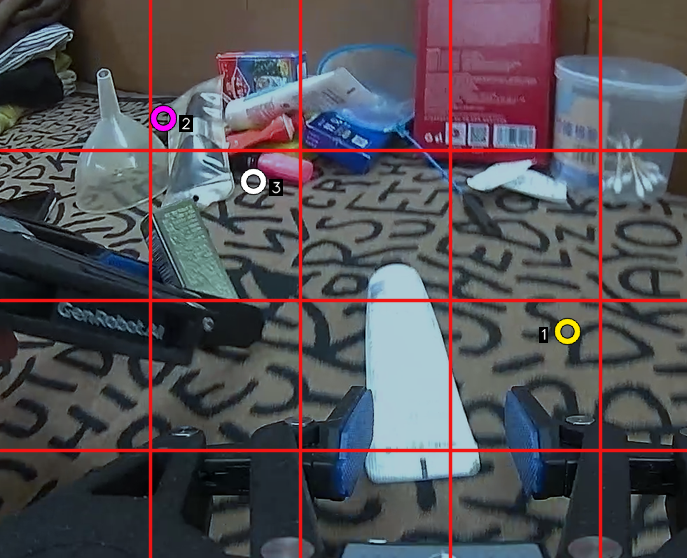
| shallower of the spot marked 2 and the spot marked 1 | the spot marked 1 |
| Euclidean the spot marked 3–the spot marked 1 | 0.254 metres |
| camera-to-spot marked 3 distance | 0.383 metres |
